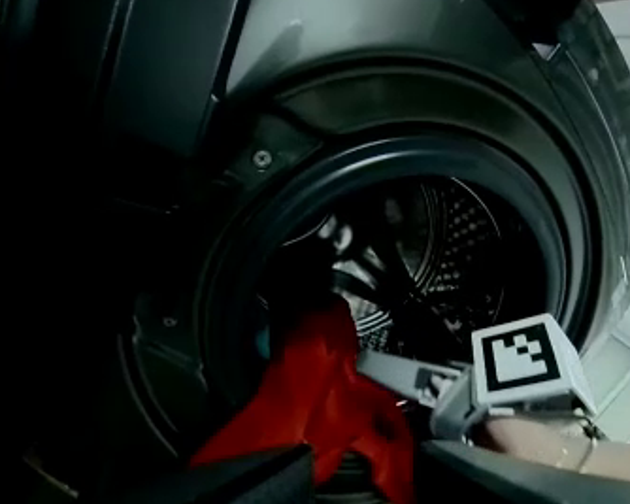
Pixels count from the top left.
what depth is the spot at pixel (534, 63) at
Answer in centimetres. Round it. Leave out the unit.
16

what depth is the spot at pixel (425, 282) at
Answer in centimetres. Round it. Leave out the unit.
66

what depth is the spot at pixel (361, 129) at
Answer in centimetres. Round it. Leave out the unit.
18

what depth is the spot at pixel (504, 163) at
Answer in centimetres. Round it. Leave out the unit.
19

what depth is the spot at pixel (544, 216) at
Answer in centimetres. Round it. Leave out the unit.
21

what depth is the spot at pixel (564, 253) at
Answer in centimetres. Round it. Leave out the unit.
22

